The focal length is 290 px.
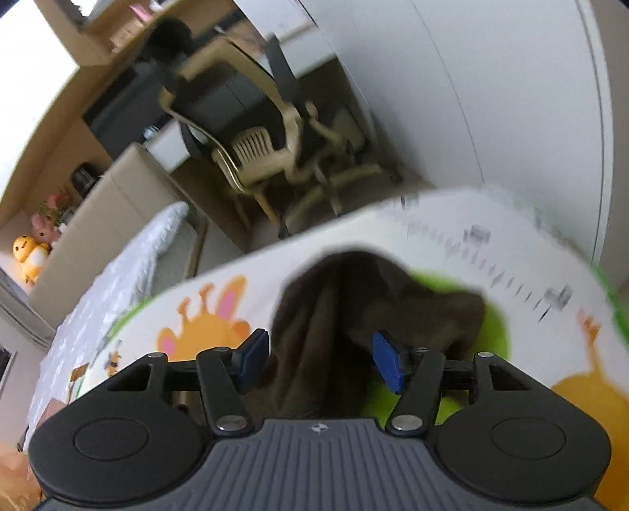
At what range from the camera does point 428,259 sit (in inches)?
9.21

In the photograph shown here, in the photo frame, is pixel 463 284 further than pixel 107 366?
No

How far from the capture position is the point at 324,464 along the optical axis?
43 mm

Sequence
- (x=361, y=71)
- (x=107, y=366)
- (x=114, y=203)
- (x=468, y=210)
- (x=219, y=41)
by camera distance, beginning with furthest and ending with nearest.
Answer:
(x=114, y=203)
(x=361, y=71)
(x=219, y=41)
(x=107, y=366)
(x=468, y=210)

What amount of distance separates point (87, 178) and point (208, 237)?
3.291ft

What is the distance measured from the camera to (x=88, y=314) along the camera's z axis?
0.895 meters

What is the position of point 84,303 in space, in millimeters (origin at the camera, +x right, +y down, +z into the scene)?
(-1078, 214, 1076)

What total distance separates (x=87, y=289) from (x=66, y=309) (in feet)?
0.988

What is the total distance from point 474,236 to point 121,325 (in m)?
0.596

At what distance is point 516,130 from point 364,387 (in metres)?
0.491

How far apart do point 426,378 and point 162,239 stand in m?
0.975

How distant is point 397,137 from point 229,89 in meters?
0.694

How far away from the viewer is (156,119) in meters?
1.223

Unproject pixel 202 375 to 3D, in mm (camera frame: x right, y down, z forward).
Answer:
(-31, 33, 74)

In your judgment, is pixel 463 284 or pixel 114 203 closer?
pixel 463 284

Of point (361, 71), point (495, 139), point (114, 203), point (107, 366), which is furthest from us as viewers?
point (114, 203)

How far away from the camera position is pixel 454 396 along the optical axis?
141 millimetres

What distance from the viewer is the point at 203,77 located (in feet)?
2.572

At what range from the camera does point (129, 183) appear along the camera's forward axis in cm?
106.5

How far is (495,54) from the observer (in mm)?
309

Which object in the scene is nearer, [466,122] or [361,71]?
[466,122]

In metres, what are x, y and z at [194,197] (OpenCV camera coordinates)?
(-0.544, -0.265, 1.267)

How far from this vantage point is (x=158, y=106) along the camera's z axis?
1195 mm
